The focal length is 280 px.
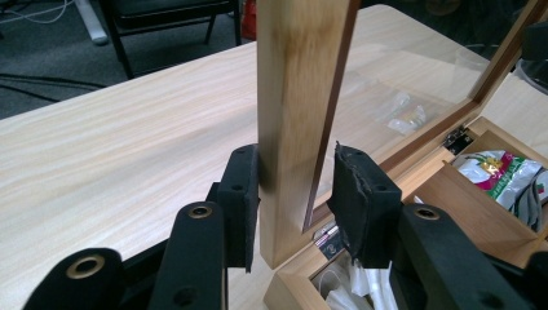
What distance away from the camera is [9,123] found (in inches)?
10.74

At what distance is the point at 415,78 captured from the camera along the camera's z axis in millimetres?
399

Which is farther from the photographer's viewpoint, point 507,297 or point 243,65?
point 243,65

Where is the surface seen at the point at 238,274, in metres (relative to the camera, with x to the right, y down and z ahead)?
(-0.027, 0.091, 0.212)

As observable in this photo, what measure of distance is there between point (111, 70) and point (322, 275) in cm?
141.4

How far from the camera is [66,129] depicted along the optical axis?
27.5cm

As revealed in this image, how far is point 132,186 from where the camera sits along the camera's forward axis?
246 mm

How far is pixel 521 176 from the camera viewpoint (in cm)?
21.7

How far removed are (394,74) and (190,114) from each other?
0.946 feet

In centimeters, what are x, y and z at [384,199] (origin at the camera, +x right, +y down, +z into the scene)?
(2.9, 1.2, 7.3)

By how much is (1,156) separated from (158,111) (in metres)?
0.139

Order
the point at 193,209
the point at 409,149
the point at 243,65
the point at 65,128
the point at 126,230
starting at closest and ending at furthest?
1. the point at 193,209
2. the point at 409,149
3. the point at 126,230
4. the point at 65,128
5. the point at 243,65

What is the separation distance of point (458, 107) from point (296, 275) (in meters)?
0.182

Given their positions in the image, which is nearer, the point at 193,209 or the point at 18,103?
the point at 193,209

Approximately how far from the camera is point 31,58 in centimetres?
125.0

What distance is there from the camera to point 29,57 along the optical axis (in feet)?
4.117

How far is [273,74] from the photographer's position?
0.071 m
